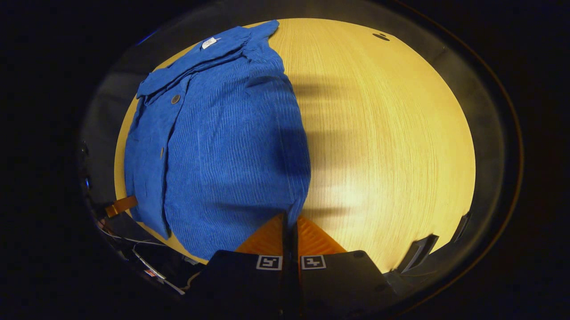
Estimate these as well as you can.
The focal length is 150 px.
point (177, 150) depth estimate - 0.137 metres.
distance camera to point (335, 124) - 0.143 metres.
point (169, 204) camera range - 0.129 metres.
point (307, 251)/point (295, 113) closer to camera - Point (307, 251).
point (179, 130) range from camera - 0.140 metres.
point (381, 253) z-depth - 0.113 metres.
